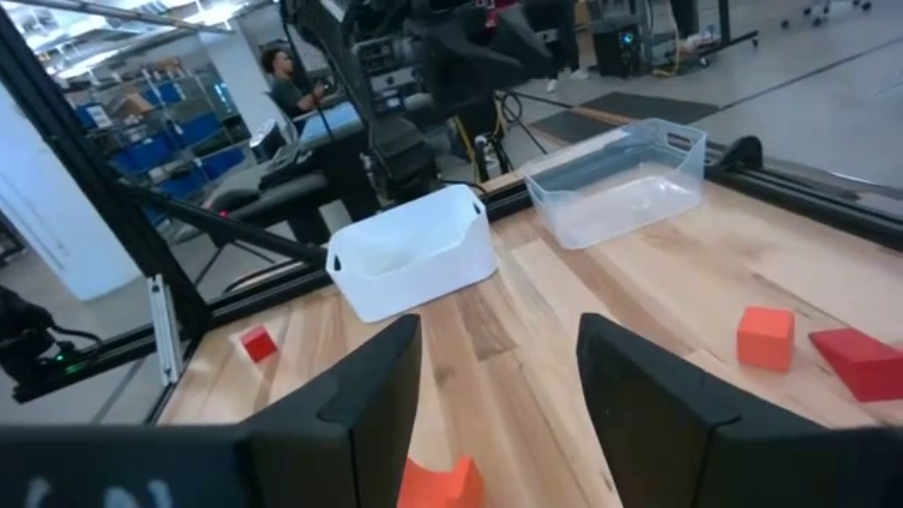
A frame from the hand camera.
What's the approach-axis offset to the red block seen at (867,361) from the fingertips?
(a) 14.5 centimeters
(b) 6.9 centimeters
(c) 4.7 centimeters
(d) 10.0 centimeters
a
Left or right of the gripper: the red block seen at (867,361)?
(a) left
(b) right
b
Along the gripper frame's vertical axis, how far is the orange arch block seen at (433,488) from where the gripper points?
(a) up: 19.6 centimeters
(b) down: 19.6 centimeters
b
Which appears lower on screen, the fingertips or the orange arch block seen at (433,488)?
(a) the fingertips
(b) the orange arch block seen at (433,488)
b
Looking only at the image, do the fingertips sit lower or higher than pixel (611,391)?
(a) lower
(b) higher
b
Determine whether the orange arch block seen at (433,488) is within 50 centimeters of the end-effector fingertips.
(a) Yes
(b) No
a
